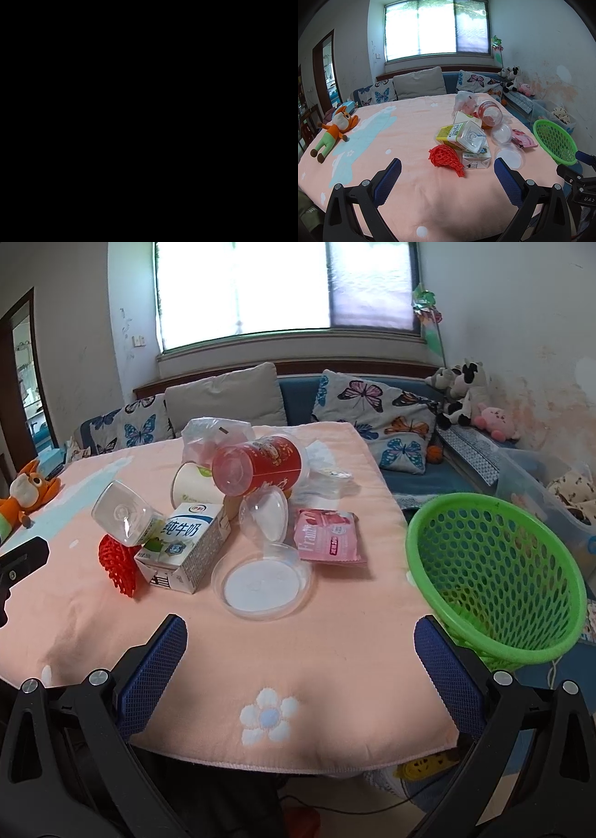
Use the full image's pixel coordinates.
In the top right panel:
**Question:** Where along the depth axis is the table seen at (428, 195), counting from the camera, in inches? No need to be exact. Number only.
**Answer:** 8

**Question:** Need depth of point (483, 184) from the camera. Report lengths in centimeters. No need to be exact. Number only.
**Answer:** 21

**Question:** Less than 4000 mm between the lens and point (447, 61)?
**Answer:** yes

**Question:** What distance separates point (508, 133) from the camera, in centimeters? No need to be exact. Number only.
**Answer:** 29

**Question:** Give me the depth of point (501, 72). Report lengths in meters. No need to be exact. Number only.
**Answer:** 1.32

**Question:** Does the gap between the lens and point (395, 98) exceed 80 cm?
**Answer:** yes

